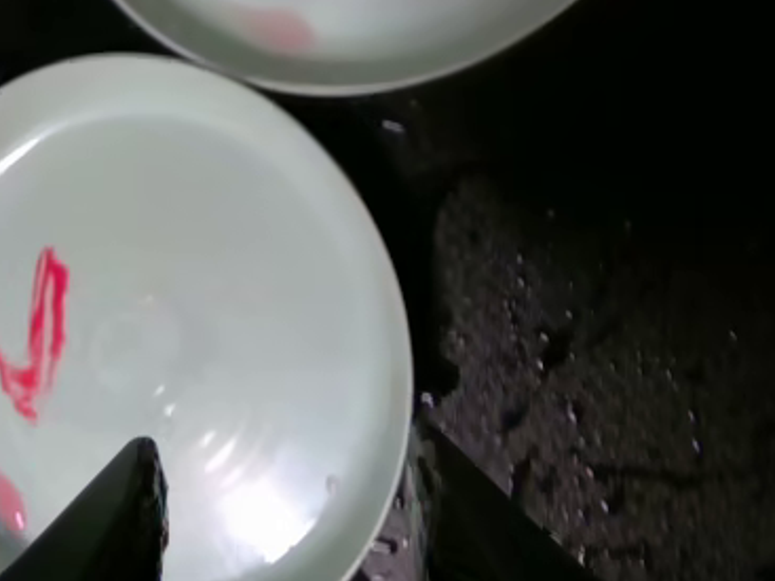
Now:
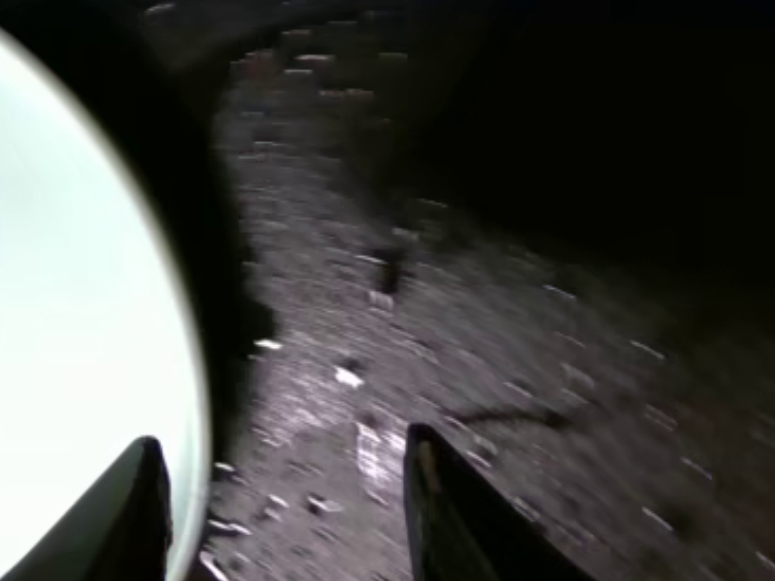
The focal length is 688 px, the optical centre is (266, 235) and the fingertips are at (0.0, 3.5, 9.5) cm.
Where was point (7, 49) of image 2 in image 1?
[293, 133]
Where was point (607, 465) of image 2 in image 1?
[719, 526]
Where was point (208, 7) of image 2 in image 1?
[442, 136]
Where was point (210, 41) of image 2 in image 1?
[440, 160]
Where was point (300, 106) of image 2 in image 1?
[503, 215]
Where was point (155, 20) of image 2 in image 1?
[399, 139]
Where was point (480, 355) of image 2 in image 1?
[622, 423]
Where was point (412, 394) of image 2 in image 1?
[563, 447]
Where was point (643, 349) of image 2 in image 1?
[754, 433]
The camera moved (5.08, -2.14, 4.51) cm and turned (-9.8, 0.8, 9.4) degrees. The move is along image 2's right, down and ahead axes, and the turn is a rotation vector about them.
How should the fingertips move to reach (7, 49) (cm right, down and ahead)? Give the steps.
Match in image 1: (293, 133)
Lens distortion: small
Corrected for the turn = (293, 133) rotated by (9.8, -0.8, -9.4) degrees = (257, 7)
Disparity in x = 257 - 7 = 250 px
Pixels from centre = 257 - 266 = -9 px
Depth = (focal length × move right - pixels from centre × move ahead) / disparity = (688 × 5.08 - (-9) × 4.51) / 250 = (3495.04 - (-40.59)) / 250 = 3535.63 / 250 = 14.1 cm
Right of the camera = (x - centre x) × depth / focal length = (7 - 266) × 14.1 / 688 = -5.3 cm
Down from the camera = (y - centre y) × depth / focal length = (49 - 235) × 14.1 / 688 = -3.8 cm
From the fingertips = (right, down, depth) - fingertips = (-5.3, -3.8, 14.1) - (0.0, 3.5, 9.5) = (-5.3, -7.3, 4.6) cm
If I closed now, would that point be between the fingertips? no
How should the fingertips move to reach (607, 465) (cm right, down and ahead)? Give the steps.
Match in image 1: (719, 526)
Lens distortion: small
Corrected for the turn = (719, 526) rotated by (9.8, -0.8, -9.4) degrees = (715, 323)
Disparity in y = 323 - 465 = -142 px
Pixels from centre = 323 - 235 = 88 px
Depth = (focal length × move down - pixels from centre × move ahead) / disparity = (688 × (-2.14) - 88 × 4.51) / (-142) = (-1472.32 - 396.88) / (-142) = -1869.2 / (-142) = 13.2 cm
Right of the camera = (x - centre x) × depth / focal length = (607 - 266) × 13.2 / 688 = 6.5 cm
Down from the camera = (y - centre y) × depth / focal length = (465 - 235) × 13.2 / 688 = 4.4 cm
From the fingertips = (right, down, depth) - fingertips = (6.5, 4.4, 13.2) - (0.0, 3.5, 9.5) = (6.5, 0.9, 3.7) cm
If I closed now, would that point be between the fingertips? no
